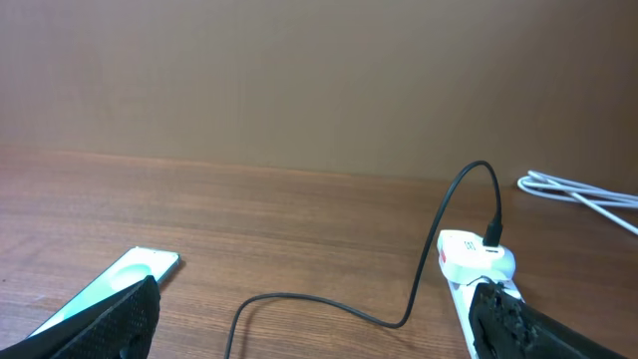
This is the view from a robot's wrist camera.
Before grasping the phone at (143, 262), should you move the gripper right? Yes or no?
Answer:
no
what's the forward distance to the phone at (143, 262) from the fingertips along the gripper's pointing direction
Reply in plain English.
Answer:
Moving straight along its axis, the tool tip reaches the level of the phone at (143, 262) after 8.8 in.
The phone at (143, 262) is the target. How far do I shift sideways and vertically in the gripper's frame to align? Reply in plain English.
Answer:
The alignment correction needed for the phone at (143, 262) in the gripper's own frame is 7.9 in left and 6.8 in down.
